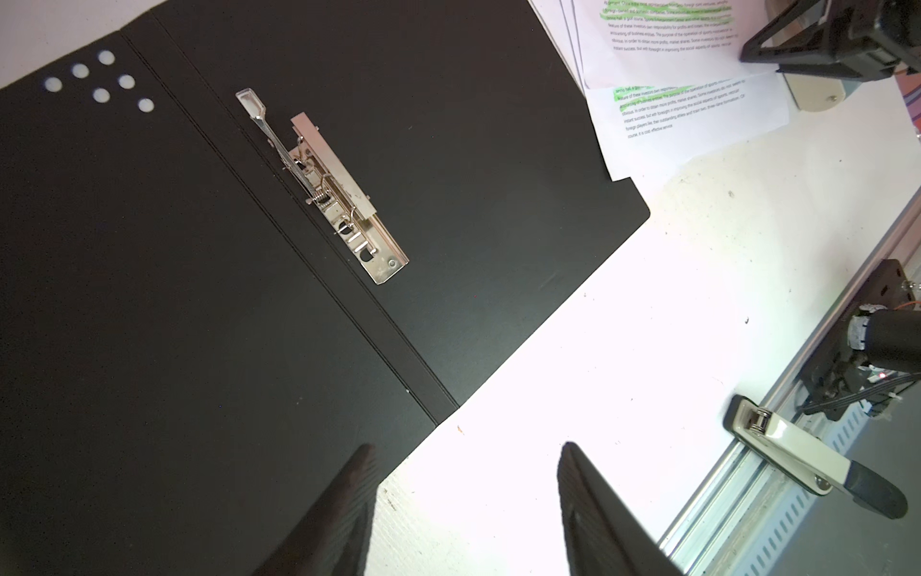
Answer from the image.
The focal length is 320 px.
> How far to go forward till I'm level with the metal clip at <312, 161>?
Options: 4 in | 7 in | 12 in | 23 in
7 in
> Move the end effector until it points at the metal clip at <312, 161> — how far in each direction, sideways and vertical?
Options: right by 4 in, down by 2 in | left by 4 in, up by 2 in | right by 4 in, up by 2 in | left by 4 in, down by 2 in
left by 4 in, up by 2 in
